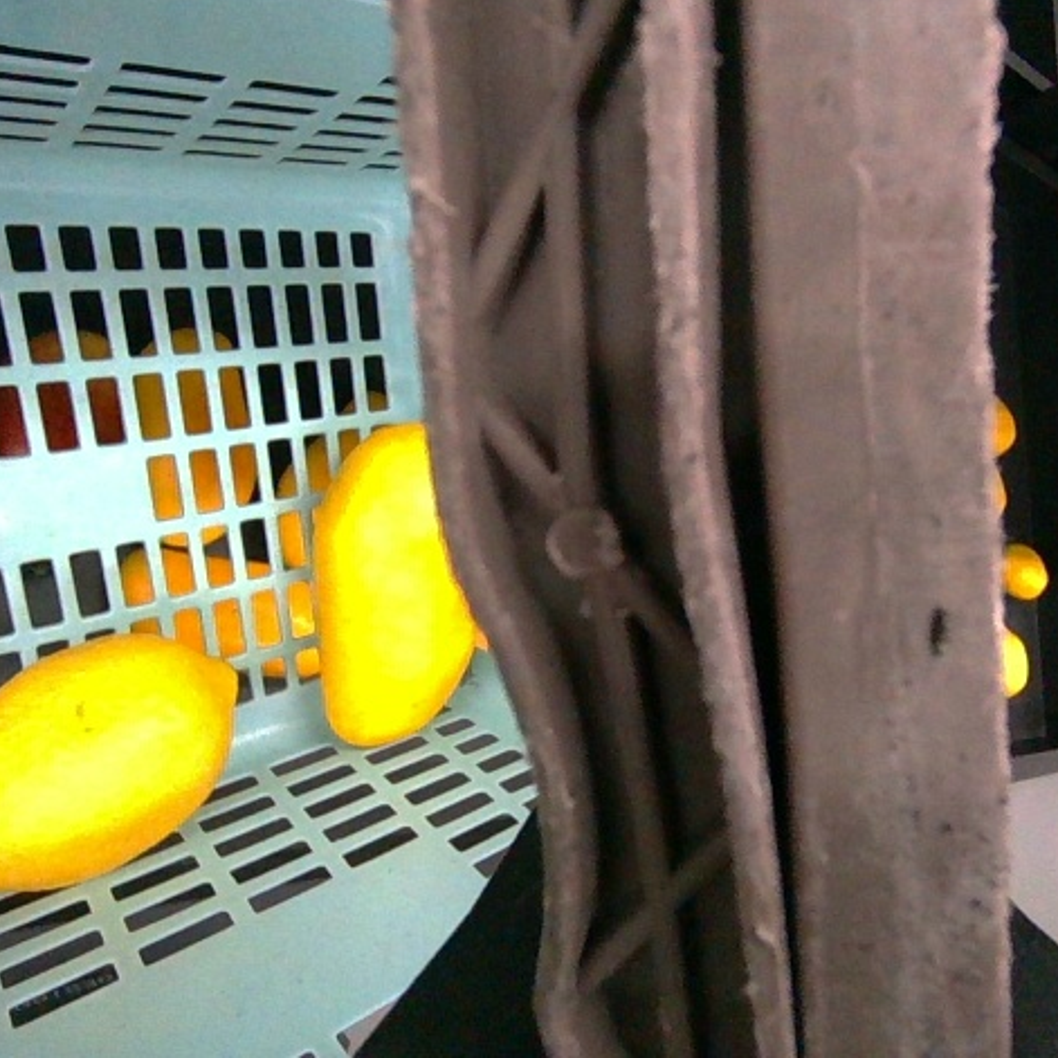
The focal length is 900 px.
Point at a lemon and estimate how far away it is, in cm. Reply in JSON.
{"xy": [77, 753], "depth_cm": 25.0}
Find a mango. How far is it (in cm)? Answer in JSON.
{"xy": [391, 585], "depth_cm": 30.6}
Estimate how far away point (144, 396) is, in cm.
29.9
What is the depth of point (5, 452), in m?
0.275
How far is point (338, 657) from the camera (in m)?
0.313
